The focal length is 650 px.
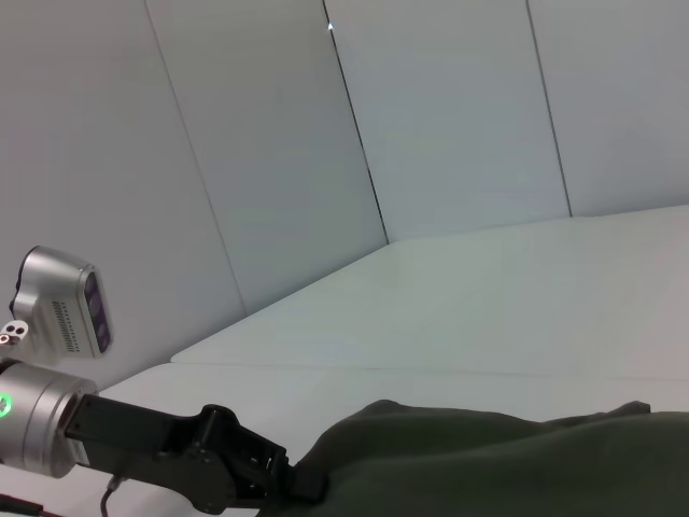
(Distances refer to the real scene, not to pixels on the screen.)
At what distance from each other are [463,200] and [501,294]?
45.1 centimetres

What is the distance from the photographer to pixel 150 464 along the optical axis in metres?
0.391

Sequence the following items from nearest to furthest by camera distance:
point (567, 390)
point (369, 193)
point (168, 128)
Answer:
point (567, 390) → point (168, 128) → point (369, 193)

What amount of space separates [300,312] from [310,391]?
35.9 centimetres

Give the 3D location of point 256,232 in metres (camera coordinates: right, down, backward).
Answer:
(-0.163, -0.049, -1.133)

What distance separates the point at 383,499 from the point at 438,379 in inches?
9.00

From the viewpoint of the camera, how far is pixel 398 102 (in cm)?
123.8

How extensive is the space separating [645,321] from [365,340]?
0.310m

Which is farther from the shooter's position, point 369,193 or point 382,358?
point 369,193

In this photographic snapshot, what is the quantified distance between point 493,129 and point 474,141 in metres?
0.044

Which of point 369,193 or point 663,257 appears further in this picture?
point 369,193

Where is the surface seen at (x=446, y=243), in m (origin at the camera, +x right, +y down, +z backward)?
(0.177, -0.030, -1.204)

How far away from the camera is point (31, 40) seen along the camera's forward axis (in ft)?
2.867

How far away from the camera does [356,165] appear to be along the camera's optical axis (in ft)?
4.335

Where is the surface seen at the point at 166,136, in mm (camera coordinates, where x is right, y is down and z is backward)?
(-285, -192, -1014)

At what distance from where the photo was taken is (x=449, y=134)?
1.189 meters

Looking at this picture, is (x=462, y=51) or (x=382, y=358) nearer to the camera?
(x=382, y=358)

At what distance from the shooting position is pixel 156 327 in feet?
3.227

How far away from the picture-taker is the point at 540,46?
1.030 metres

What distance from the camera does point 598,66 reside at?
984mm

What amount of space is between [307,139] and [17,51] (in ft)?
1.683

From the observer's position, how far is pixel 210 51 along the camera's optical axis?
1.083 metres

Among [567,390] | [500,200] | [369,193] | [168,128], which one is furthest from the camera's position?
[369,193]
